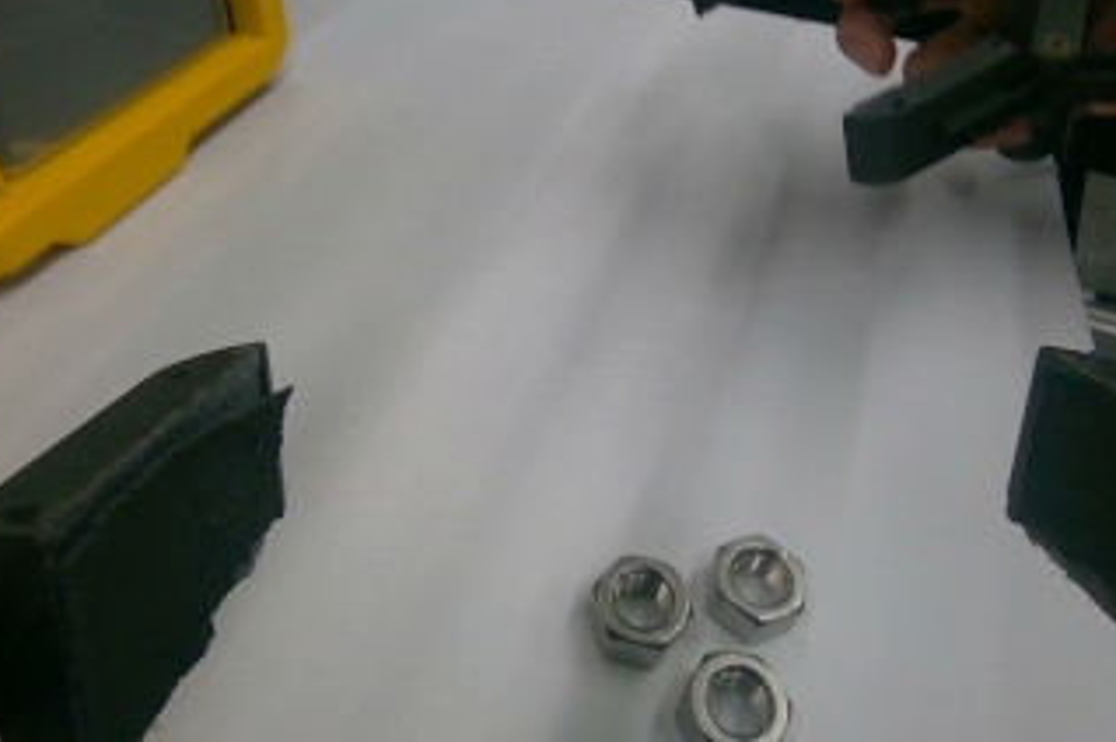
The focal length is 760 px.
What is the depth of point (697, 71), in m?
0.370
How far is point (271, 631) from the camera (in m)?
0.171
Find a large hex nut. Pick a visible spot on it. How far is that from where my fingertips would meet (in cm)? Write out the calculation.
Where the fingertips would meet: pixel (641, 372), depth: about 11.4 cm
Large hex nut: pixel (732, 708), depth: about 16.1 cm
Forward = object depth - fingertip depth = 16.1 - 11.4 = 4.7 cm
Right of the fingertips: about 2.4 cm
Down from the fingertips: about 7.5 cm
Distance = sqrt(forward^2 + right^2 + down^2) = sqrt(4.7^2 + 2.4^2 + 7.5^2) = 9.2 cm
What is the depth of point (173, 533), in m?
0.069
